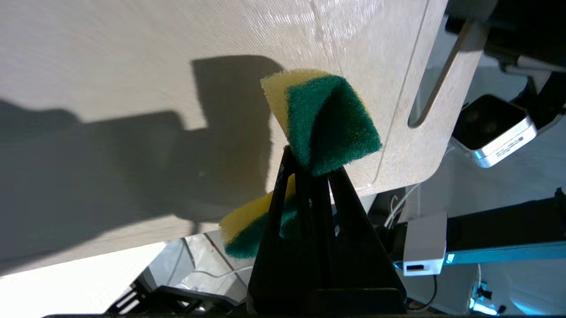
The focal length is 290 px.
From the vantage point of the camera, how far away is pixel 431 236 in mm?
512

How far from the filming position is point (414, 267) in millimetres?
511

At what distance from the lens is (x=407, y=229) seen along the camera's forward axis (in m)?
0.556

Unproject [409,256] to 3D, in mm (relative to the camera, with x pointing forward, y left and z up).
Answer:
(517, -229, -168)

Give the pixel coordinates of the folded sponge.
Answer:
(327, 119)

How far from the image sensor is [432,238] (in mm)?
508

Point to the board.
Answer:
(133,88)

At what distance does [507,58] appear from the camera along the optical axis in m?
0.167

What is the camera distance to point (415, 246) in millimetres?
521

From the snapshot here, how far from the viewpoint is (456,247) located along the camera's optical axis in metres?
0.470

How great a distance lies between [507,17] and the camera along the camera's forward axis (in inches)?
6.22
